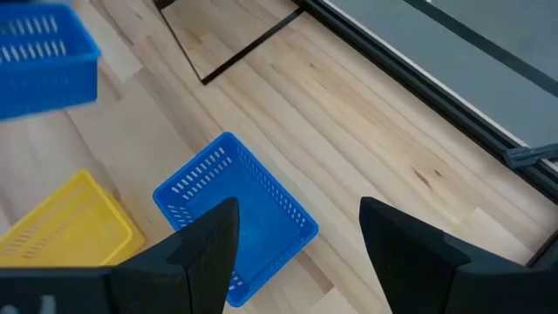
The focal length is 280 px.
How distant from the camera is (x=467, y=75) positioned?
1.293 m

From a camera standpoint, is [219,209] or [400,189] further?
[400,189]

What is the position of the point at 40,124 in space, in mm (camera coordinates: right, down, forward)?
(-364, -53, 433)

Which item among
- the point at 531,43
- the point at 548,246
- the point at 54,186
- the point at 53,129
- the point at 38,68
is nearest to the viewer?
the point at 38,68

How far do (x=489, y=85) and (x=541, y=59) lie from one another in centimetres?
27.7

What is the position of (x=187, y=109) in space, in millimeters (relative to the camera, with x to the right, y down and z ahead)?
(-130, -72, 414)

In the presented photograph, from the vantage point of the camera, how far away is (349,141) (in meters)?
0.371

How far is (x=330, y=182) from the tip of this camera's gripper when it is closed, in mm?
254

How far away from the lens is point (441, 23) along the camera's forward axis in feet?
4.610

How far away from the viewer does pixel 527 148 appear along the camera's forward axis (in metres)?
0.322

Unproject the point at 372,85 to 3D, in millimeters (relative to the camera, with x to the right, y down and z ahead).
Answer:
(136, -103, 396)

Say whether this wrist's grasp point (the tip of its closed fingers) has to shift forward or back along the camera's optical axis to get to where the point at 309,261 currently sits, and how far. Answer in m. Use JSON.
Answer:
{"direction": "forward", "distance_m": 0.219}

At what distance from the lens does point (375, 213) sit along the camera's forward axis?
9.3 centimetres

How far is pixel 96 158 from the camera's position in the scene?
40.2 centimetres

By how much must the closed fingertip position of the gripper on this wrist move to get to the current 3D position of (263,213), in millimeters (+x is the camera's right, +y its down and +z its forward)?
(-26, 49, 241)

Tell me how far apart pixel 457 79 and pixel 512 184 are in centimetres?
117.2

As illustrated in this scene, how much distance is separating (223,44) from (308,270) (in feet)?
1.166

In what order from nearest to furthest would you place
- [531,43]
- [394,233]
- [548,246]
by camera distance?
[394,233] → [548,246] → [531,43]

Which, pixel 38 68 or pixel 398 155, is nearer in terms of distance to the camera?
pixel 38 68

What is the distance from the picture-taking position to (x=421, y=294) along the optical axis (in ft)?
0.229

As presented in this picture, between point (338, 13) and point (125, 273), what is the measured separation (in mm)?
467

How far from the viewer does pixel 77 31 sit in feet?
0.914

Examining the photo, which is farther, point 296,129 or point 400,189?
point 296,129

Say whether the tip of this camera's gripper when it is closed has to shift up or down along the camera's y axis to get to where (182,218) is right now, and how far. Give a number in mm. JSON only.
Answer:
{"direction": "down", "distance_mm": 51}

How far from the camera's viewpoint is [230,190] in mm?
363

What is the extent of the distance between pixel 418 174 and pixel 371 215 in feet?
0.956

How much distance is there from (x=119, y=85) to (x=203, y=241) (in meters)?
0.458
